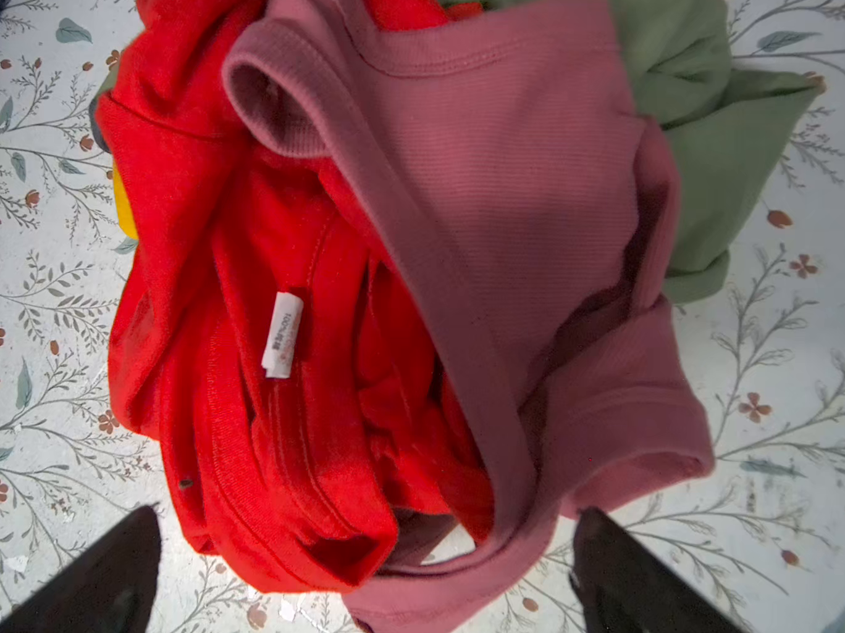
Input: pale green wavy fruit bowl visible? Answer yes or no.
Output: No.
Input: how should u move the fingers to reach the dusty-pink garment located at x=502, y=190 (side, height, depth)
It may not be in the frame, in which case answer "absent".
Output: Should be 46 millimeters right, 54 millimeters up and 76 millimeters forward.
